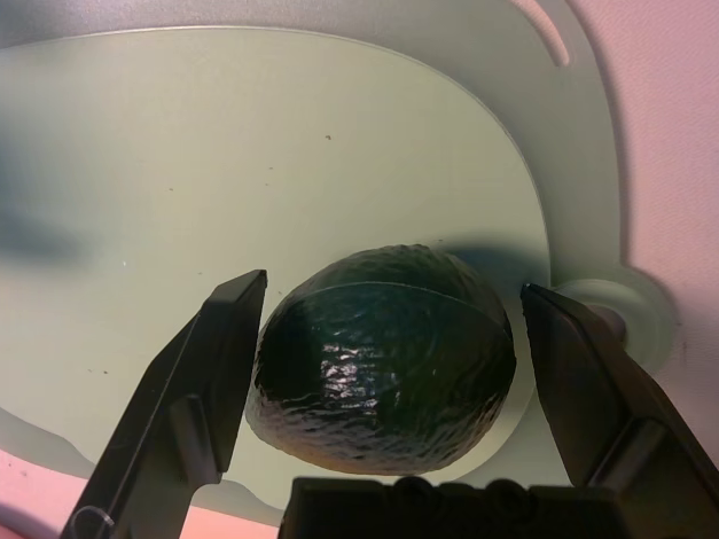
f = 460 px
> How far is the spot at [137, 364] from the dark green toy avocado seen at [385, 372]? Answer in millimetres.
Just about 148 mm.
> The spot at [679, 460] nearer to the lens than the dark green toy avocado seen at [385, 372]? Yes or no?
yes
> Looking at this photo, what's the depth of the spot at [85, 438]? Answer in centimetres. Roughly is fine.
Somewhere near 23 cm.
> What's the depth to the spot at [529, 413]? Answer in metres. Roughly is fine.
0.14 m.
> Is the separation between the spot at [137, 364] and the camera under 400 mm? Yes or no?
yes
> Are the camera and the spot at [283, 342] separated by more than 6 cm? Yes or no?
yes
